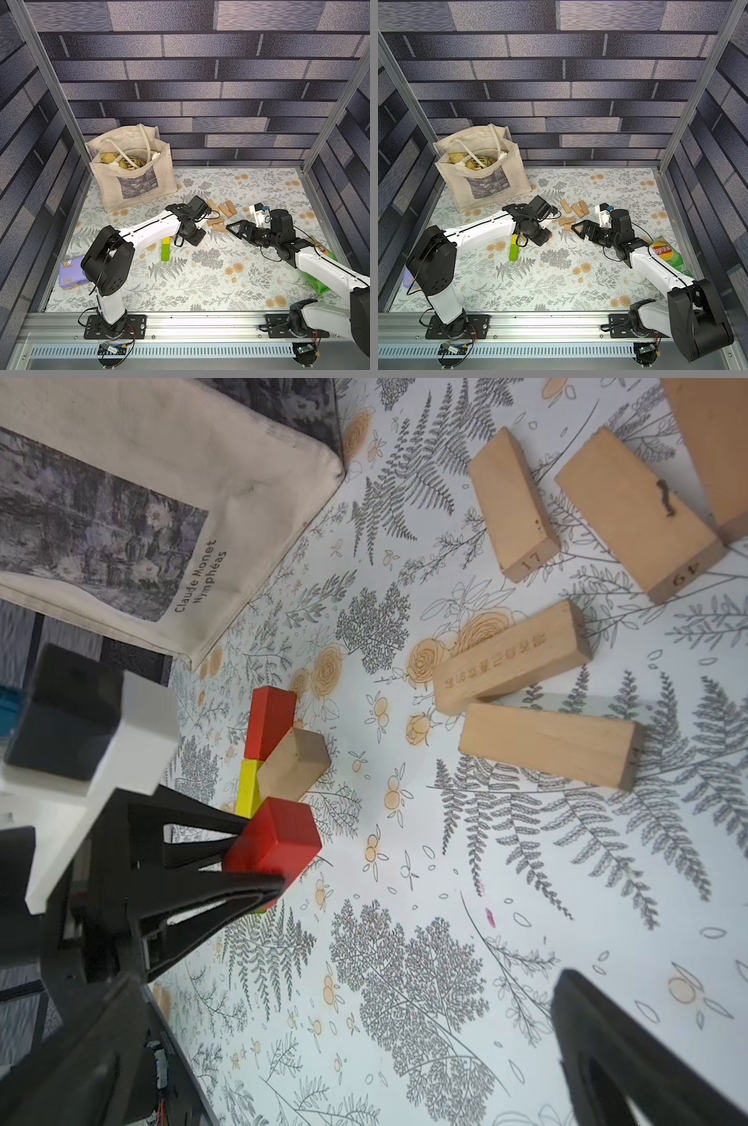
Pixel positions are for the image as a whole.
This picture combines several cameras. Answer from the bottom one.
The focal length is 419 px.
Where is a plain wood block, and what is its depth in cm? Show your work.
Position in the image: (293, 762)
Opposite edges: (273, 750), (313, 785)
Size in the image = √((313 - 273)² + (785 - 750)²) = 53 px
Real size ≈ 4.0 cm
Depth = focal length × real size / size in the image = 419 × 4.0 / 53 = 31.6 cm
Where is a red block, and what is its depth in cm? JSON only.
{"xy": [270, 721], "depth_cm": 36.1}
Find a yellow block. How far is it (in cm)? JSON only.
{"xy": [249, 787], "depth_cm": 35.7}
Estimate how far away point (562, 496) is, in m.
0.205
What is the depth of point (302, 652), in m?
0.377
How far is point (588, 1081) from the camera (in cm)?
8.4
